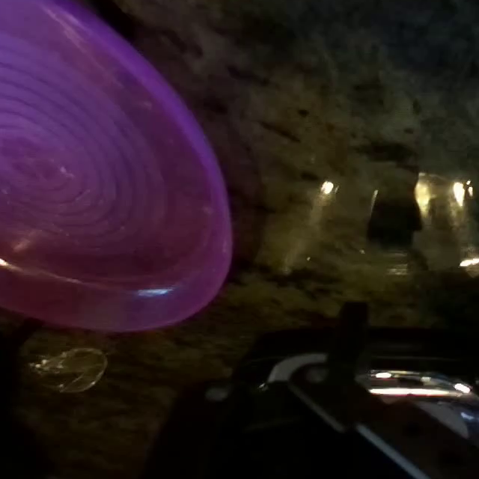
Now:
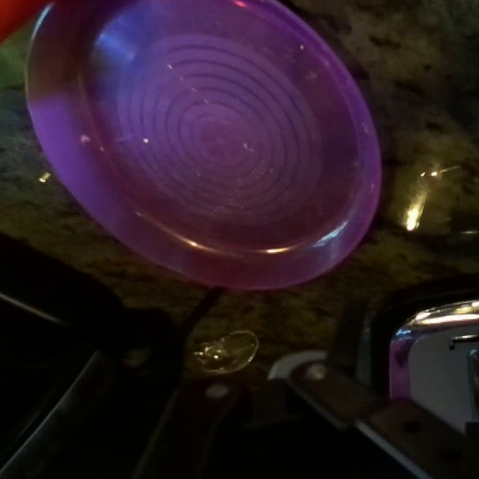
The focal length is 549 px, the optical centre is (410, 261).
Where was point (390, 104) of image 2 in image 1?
[256, 146]
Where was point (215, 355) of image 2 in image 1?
[55, 370]
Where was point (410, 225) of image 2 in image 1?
[284, 272]
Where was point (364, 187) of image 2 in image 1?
[217, 240]
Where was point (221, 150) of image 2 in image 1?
[31, 169]
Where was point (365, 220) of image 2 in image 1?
[214, 282]
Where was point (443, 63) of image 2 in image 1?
[323, 111]
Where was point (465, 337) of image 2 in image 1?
hidden
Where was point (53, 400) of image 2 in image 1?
out of view
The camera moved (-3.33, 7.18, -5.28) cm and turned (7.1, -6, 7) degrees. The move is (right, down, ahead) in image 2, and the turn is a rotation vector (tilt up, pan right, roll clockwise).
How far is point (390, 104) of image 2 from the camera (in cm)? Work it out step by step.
In image 1: (256, 146)
Lens distortion: small
Without the rotation = (256, 146) rotated by (-7.1, 6, -7) degrees = (310, 233)
Disparity in y = 233 - 104 = 129 px
Pixels from centre = 233 - 261 = -28 px
Depth = (focal length × move down - pixels from centre × move ahead) / disparity = (549 × 7.18 - (-28) × (-5.28)) / 129 = (3941.82 - 147.84) / 129 = 3793.98 / 129 = 29.4 cm
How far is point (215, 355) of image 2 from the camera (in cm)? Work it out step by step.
In image 1: (55, 370)
Lens distortion: small
Without the rotation = (55, 370) rotated by (-7.1, 6, -7) degrees = (140, 473)
Disparity in y = 473 - 355 = 118 px
Pixels from centre = 473 - 261 = 212 px
Depth = (focal length × move down - pixels from centre × move ahead) / disparity = (549 × 7.18 - 212 × (-5.28)) / 118 = (3941.82 - (-1119.36)) / 118 = 5061.18 / 118 = 42.9 cm
